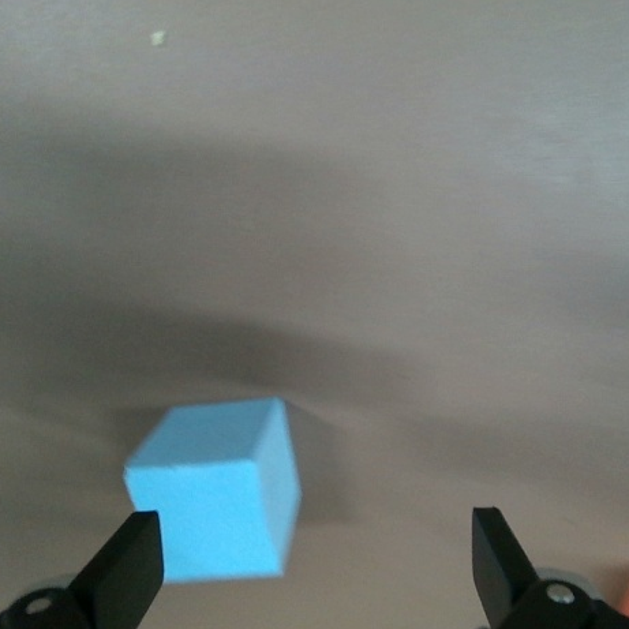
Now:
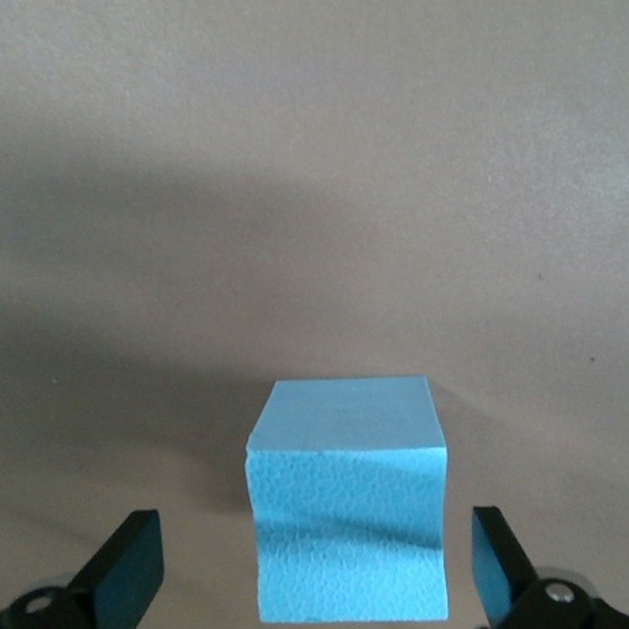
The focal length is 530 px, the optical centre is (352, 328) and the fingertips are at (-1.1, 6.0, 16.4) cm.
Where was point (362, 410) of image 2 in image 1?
[214, 431]
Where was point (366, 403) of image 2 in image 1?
[221, 425]
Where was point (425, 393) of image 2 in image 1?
[266, 414]
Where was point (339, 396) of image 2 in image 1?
[207, 419]
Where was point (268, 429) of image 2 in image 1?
[142, 451]
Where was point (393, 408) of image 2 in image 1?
[236, 428]
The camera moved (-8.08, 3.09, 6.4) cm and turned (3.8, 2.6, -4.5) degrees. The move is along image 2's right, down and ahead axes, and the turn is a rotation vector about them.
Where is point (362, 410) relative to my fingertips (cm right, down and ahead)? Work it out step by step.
Same point in image 1: (214, 431)
Lens distortion: small
With the camera's turn undone = (214, 431) rotated by (-3.8, -2.6, 4.5) degrees = (176, 457)
Disparity in x = 176 - 362 = -186 px
Pixels from centre = 176 - 352 = -176 px
Depth = (focal length × move right - pixels from centre × move ahead) / disparity = (530 × (-8.08) - (-176) × 6.4) / (-186) = (-4282.4 - (-1126.4)) / (-186) = -3156 / (-186) = 17.0 cm
Right of the camera = (x - centre x) × depth / focal length = (362 - 352) × 17.0 / 530 = 0.3 cm
Down from the camera = (y - centre y) × depth / focal length = (410 - 328) × 17.0 / 530 = 2.6 cm
Offset = (right, down, depth) - fingertips = (0.3, 2.6, 17.0) - (-1.1, 6.0, 16.4) = (1.4, -3.4, 0.6) cm
Would closing now pinch that exact spot? no
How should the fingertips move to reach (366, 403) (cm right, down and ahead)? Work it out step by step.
Same point in image 1: (221, 425)
Lens distortion: small
With the camera's turn undone = (221, 425) rotated by (-3.8, -2.6, 4.5) degrees = (184, 451)
Disparity in x = 184 - 366 = -182 px
Pixels from centre = 184 - 352 = -168 px
Depth = (focal length × move right - pixels from centre × move ahead) / disparity = (530 × (-8.08) - (-168) × 6.4) / (-182) = (-4282.4 - (-1075.2)) / (-182) = -3207.2 / (-182) = 17.6 cm
Right of the camera = (x - centre x) × depth / focal length = (366 - 352) × 17.6 / 530 = 0.5 cm
Down from the camera = (y - centre y) × depth / focal length = (403 - 328) × 17.6 / 530 = 2.5 cm
Offset = (right, down, depth) - fingertips = (0.5, 2.5, 17.6) - (-1.1, 6.0, 16.4) = (1.6, -3.5, 1.2) cm
Would closing now pinch that exact spot? no
